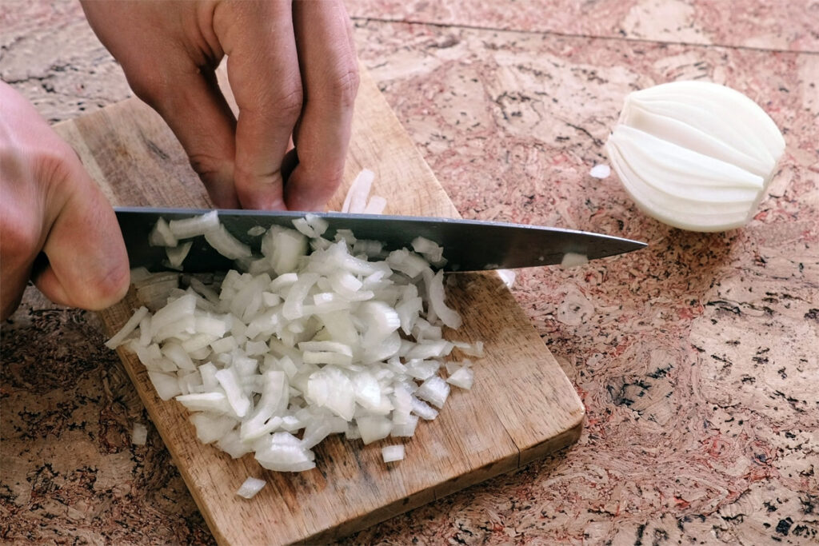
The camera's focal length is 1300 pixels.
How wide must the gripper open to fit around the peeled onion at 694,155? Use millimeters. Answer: 68 millimeters
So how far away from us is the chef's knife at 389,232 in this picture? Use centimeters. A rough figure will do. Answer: 50 centimeters
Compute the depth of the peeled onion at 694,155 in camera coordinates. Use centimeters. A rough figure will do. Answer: 52 centimeters
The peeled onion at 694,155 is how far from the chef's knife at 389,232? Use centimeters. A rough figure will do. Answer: 13 centimeters
